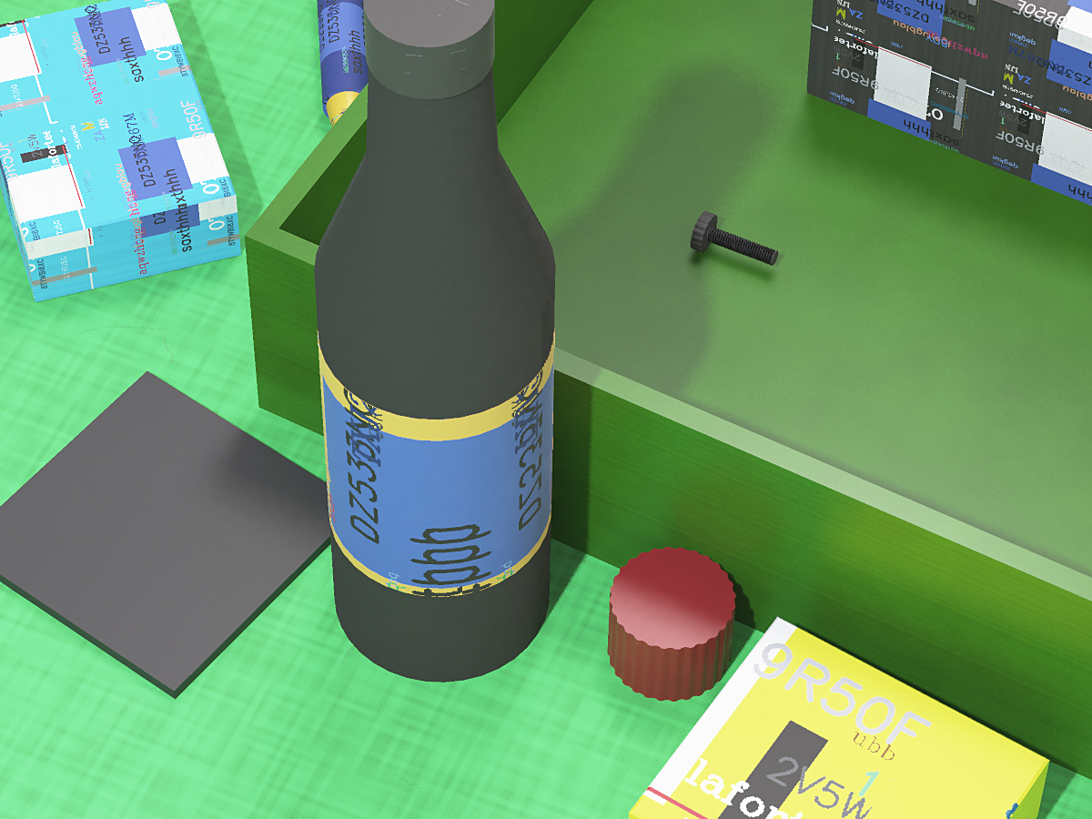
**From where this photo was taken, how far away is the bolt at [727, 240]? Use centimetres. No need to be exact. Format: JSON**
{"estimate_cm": 107}

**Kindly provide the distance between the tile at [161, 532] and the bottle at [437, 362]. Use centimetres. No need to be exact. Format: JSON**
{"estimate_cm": 16}

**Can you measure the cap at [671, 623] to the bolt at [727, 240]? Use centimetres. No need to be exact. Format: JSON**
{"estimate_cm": 15}

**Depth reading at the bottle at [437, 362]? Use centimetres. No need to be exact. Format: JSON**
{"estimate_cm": 88}

